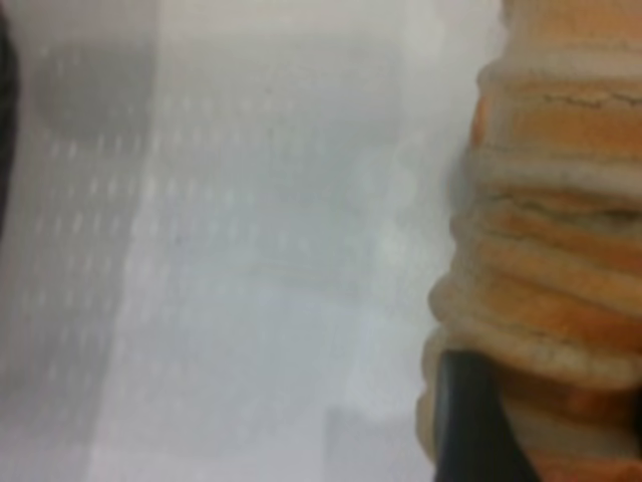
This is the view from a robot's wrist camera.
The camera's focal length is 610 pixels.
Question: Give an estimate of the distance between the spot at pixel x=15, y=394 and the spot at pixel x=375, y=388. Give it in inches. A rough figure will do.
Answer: 4

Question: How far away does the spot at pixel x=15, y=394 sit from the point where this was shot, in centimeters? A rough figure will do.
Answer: 17

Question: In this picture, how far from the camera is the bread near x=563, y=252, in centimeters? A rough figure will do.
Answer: 11

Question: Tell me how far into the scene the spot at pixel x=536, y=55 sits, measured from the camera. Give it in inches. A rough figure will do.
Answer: 4

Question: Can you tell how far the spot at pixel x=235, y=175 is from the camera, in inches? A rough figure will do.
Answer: 6

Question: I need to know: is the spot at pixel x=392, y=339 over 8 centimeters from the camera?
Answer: Yes

